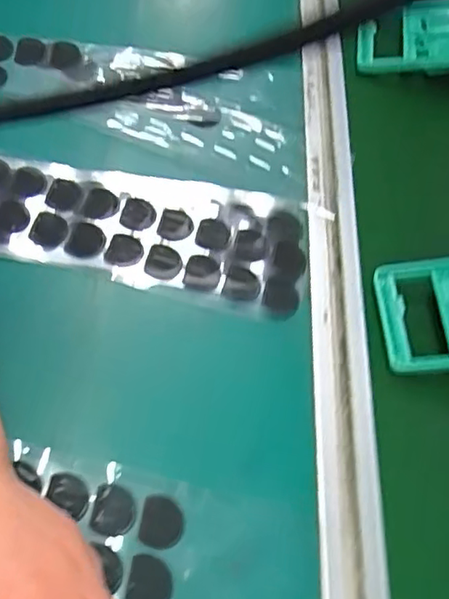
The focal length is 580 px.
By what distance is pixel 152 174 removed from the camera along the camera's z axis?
0.46m

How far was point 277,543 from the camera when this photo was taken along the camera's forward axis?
0.33 metres

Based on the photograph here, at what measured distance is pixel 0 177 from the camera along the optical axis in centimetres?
42.6

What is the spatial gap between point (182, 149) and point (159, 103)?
0.170ft

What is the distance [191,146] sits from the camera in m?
0.48

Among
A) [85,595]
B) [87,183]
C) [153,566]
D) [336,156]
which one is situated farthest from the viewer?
[336,156]

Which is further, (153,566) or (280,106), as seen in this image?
(280,106)

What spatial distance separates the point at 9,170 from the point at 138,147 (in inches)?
4.06

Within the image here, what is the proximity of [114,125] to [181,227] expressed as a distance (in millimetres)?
113

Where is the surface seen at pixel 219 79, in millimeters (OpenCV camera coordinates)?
(-9, -189, 525)

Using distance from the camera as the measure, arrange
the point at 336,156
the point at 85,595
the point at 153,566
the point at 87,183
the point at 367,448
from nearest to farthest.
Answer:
the point at 85,595
the point at 153,566
the point at 367,448
the point at 87,183
the point at 336,156

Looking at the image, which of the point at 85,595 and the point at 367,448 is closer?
the point at 85,595

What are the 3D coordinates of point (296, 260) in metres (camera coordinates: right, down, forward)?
(0.049, -0.027, 0.437)

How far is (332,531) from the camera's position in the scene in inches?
13.47

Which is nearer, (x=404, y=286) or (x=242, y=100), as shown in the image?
(x=404, y=286)

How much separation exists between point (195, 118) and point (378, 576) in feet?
1.20

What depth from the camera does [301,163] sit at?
19.38 inches

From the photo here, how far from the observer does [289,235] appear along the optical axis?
1.478 feet

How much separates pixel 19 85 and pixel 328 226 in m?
0.28

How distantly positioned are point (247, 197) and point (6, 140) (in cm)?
19.1

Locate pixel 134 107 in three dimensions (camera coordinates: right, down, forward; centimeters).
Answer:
(-7.7, -15.8, 48.8)

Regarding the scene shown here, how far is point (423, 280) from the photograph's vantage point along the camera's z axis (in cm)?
44.6

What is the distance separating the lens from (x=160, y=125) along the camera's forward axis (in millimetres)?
488
